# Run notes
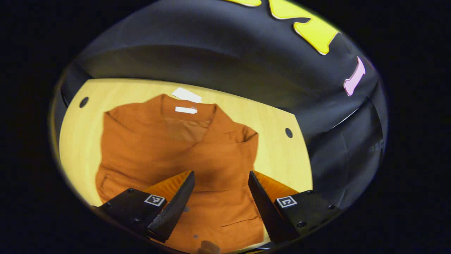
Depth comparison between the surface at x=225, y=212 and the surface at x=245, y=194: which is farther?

The surface at x=245, y=194.

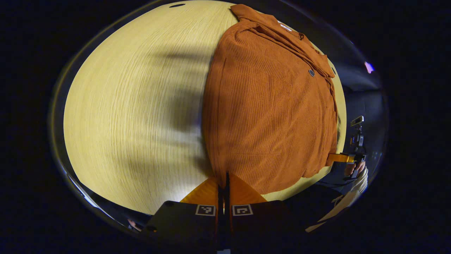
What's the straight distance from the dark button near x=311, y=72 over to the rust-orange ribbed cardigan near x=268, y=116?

21.1 centimetres.

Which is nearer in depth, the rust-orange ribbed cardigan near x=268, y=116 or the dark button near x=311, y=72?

The rust-orange ribbed cardigan.

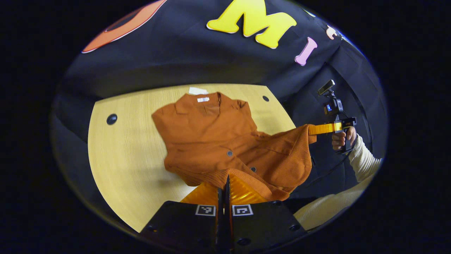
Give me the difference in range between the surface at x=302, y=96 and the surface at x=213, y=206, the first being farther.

74.0 centimetres.

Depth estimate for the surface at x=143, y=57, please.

22.2 centimetres.

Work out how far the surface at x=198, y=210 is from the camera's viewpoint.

5.6 centimetres.

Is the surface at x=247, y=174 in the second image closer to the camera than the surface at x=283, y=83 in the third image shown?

Yes.

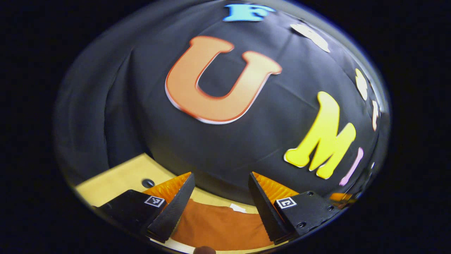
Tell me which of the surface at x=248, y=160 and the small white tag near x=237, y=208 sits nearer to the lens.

The surface at x=248, y=160.

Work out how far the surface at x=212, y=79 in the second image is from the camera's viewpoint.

11.3 centimetres.

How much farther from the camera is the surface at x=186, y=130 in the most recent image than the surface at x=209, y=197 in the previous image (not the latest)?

25.0 centimetres.

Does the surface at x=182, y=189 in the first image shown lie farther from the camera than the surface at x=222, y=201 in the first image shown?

No.

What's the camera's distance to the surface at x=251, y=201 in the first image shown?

22.4 centimetres.

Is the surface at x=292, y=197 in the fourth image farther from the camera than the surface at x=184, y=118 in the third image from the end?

No.

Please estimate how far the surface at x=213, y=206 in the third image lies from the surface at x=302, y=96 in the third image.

109.7 centimetres.

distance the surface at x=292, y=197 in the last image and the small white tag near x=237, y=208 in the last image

55.1 centimetres.

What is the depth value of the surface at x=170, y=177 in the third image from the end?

10.9 centimetres.

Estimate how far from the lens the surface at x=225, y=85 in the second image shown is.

11.8 centimetres.

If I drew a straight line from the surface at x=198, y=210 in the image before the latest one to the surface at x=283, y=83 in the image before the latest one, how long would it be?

89.3 centimetres.

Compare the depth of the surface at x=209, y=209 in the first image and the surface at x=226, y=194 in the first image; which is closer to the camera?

The surface at x=209, y=209 in the first image.

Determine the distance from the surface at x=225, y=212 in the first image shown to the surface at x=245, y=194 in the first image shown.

7.5 centimetres.

